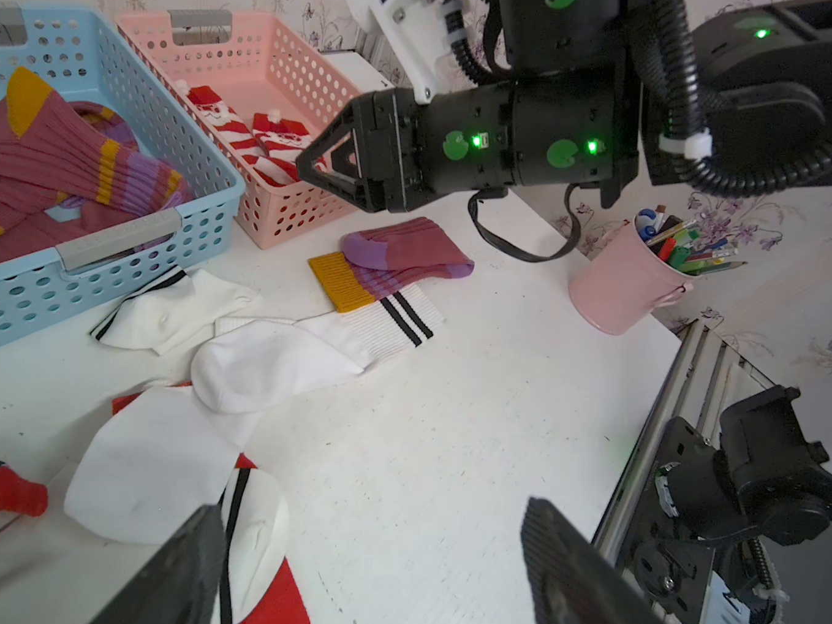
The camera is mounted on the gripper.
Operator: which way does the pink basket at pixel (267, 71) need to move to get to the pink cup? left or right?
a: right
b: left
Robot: a
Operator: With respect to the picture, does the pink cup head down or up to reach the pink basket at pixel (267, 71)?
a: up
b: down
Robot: a
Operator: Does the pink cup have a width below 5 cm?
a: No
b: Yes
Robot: a
